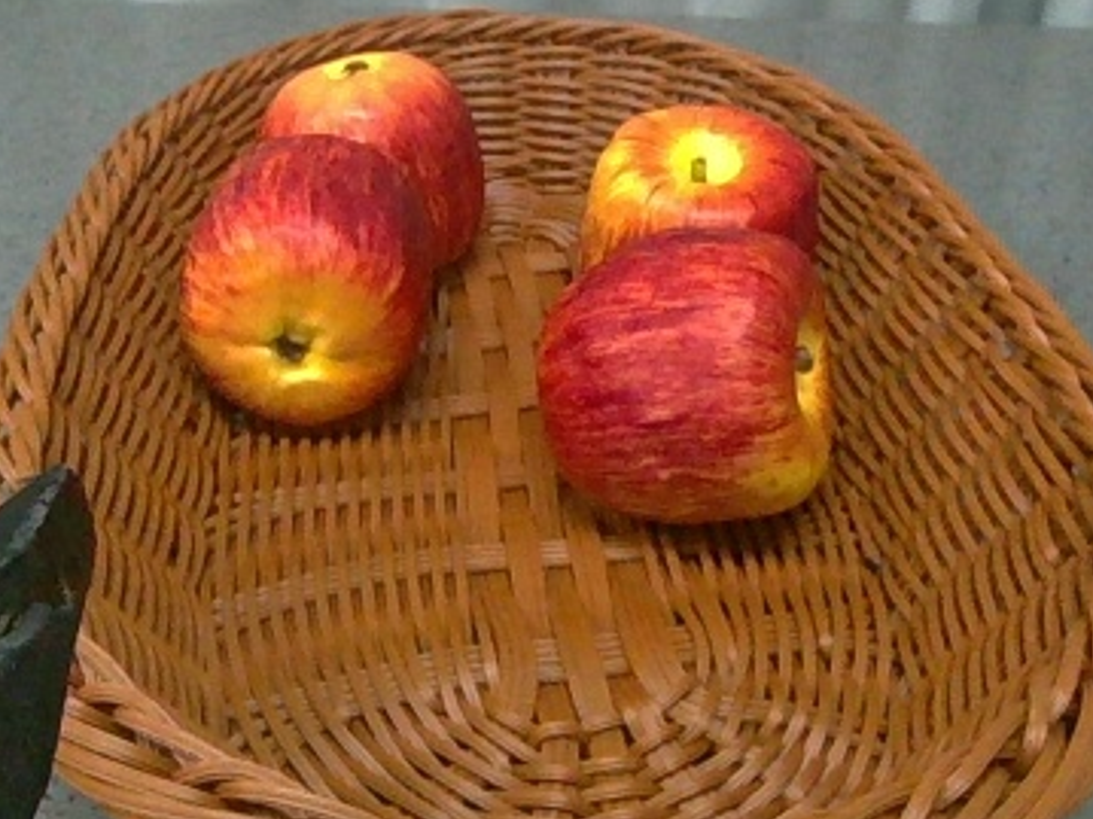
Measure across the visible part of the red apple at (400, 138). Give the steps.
Actual size ≈ 6.6 cm
Opposite edges: (308, 70), (481, 198)
Apparent size = √((481 - 308)² + (198 - 70)²) = 215 px
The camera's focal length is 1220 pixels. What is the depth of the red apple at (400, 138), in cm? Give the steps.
Depth = focal length × actual size / apparent size = 1220 × 6.6 / 215 = 37.5 cm
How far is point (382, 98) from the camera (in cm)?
35.6
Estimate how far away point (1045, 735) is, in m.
0.18
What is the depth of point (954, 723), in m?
0.23
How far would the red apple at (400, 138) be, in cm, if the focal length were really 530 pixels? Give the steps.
Depth = focal length × actual size / apparent size = 530 × 6.6 / 215 = 16.3 cm
